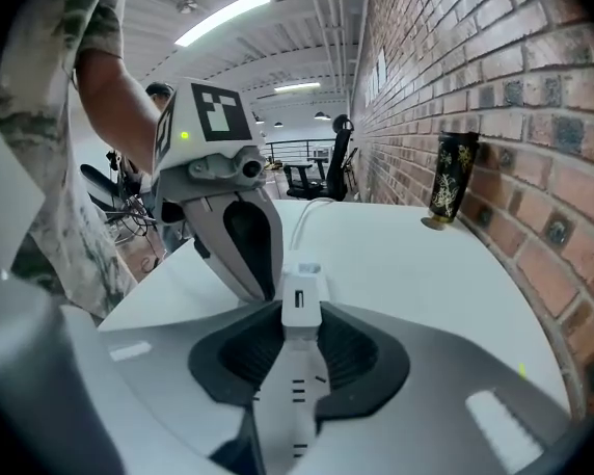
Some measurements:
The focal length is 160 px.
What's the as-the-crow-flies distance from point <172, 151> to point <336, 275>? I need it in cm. 20.8 cm
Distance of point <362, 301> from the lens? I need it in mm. 158 mm
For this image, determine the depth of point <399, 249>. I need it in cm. 21.8 cm
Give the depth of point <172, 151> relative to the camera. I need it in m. 0.086 m
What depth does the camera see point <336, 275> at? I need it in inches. 7.6 in
